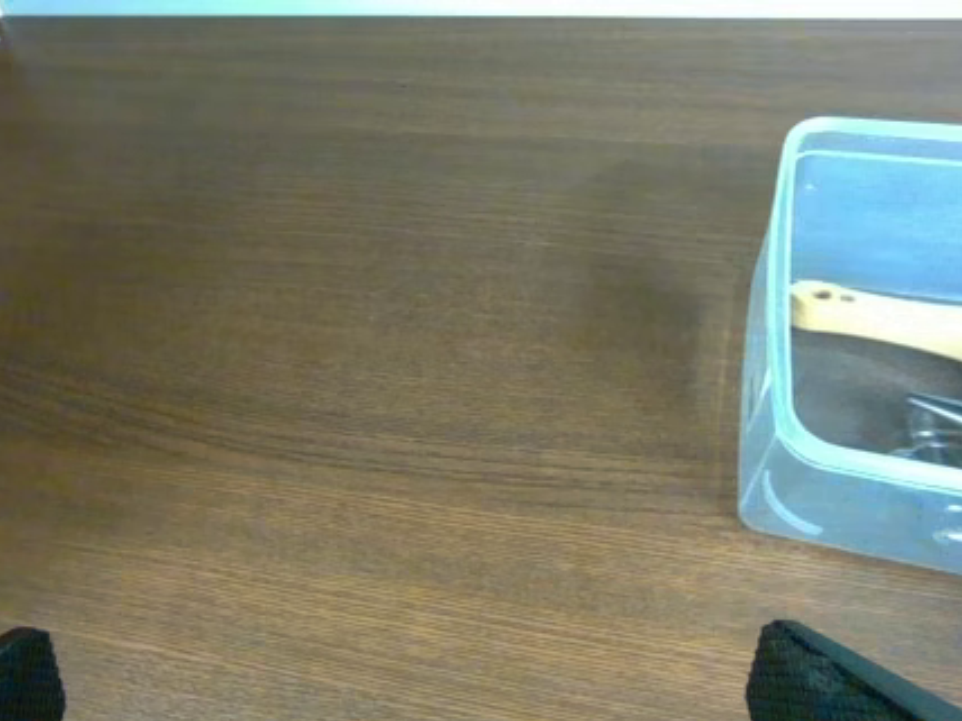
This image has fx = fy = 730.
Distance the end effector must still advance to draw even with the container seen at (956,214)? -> 29.9cm.
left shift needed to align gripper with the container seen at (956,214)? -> No.
